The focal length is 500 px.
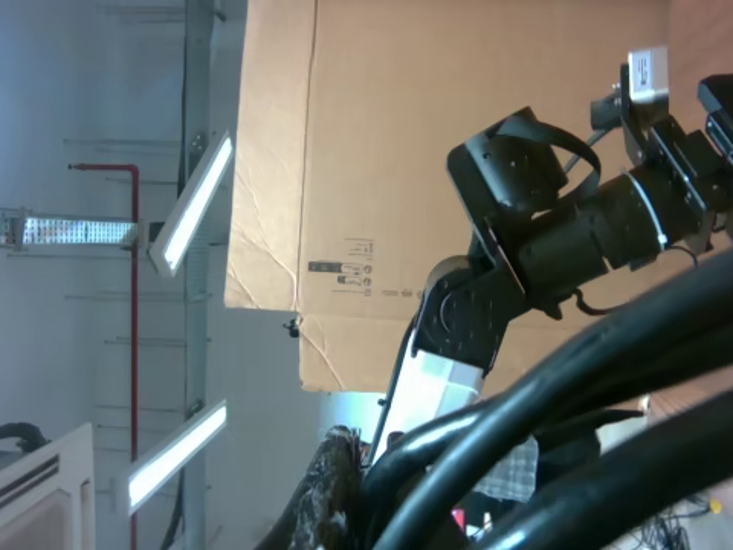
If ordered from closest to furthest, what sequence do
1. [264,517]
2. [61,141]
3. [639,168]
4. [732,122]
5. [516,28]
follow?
[732,122] → [639,168] → [516,28] → [61,141] → [264,517]

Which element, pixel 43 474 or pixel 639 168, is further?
pixel 43 474

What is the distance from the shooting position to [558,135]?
31.8 cm

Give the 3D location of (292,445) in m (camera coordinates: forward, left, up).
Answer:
(3.575, 0.527, -1.220)

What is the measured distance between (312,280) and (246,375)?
9.223ft

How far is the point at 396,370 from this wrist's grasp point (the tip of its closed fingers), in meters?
0.280

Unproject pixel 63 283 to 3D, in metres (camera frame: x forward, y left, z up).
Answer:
(3.297, 1.987, -0.055)

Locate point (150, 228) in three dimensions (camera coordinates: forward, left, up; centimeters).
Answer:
(303.0, 130.3, 28.2)

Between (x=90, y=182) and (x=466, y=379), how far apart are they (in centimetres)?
370.3

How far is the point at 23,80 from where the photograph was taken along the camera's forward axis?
9.485ft

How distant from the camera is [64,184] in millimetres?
3202

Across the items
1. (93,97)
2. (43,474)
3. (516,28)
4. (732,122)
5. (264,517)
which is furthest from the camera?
(264,517)

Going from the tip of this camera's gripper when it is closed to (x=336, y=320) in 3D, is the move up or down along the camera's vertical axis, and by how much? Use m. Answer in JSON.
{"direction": "down", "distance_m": 0.055}

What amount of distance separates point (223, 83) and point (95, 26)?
2.905ft

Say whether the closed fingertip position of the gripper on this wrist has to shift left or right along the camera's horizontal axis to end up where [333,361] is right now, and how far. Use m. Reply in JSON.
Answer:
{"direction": "left", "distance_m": 0.067}

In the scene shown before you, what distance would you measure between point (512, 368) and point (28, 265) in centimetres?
314.4

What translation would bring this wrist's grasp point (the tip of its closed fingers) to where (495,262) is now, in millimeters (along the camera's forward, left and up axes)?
(231, -83, 43)

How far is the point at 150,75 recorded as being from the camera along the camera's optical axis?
3.474 meters

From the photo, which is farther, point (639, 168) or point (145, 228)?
point (145, 228)

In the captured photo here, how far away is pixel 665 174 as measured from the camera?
0.301m

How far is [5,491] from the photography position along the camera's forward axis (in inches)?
72.34

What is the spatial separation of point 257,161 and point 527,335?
634mm

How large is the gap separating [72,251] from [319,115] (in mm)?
3101

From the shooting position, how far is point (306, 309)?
3.274 ft

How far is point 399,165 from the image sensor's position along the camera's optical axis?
3.173ft

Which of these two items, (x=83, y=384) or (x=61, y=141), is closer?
(x=61, y=141)

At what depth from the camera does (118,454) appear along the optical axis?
356.4 centimetres
